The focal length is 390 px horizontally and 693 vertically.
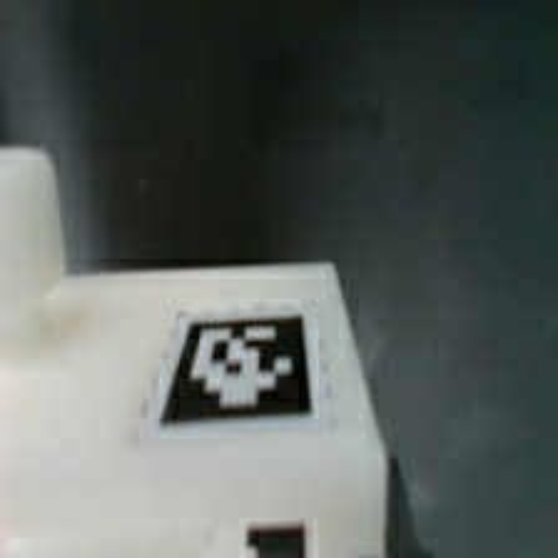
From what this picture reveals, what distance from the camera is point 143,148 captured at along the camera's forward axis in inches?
5.00

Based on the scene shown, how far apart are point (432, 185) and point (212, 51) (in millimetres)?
74

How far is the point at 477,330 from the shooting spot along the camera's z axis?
13.7cm

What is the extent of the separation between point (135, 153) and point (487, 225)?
0.115 m

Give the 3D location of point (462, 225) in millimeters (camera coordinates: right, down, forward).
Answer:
(59, -9, 130)

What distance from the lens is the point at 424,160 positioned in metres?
0.126

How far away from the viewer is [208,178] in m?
0.128

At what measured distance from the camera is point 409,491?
0.152 m

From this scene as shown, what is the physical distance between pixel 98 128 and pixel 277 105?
0.188ft

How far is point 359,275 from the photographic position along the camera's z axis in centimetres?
13.4

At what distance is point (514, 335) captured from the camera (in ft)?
0.451

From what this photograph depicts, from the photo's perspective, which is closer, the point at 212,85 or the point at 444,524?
the point at 212,85

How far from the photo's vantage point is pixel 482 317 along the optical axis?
136 millimetres

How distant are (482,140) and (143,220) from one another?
11.0cm

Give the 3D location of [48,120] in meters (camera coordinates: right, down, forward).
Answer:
(-0.075, -0.028, 0.126)

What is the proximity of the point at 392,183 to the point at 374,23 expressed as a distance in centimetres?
2.8

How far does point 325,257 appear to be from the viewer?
0.133 meters

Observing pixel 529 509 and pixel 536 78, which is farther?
pixel 529 509

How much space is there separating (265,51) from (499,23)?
0.229 ft

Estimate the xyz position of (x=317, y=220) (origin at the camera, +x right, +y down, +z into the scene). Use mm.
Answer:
(12, -10, 131)
